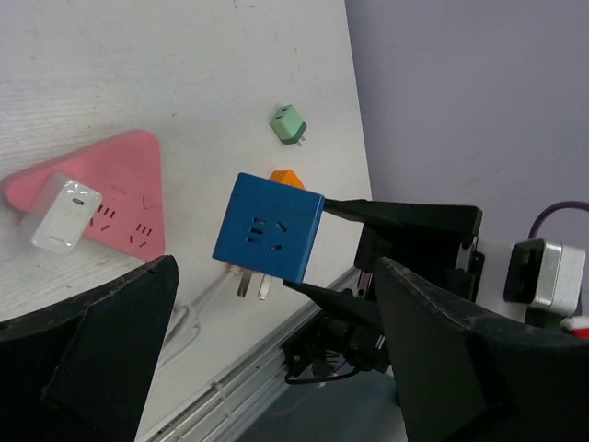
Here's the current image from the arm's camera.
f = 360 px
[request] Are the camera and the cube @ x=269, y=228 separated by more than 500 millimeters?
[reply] no
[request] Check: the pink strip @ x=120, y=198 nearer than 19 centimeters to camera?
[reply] no
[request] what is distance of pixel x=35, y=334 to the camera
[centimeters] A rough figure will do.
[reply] Somewhere near 7 centimeters.
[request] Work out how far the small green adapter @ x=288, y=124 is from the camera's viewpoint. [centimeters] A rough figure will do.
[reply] Approximately 53 centimeters.
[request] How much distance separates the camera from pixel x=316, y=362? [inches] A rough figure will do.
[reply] I'd say 25 inches.
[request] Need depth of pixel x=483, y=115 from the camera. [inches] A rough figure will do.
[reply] Looks like 25 inches.
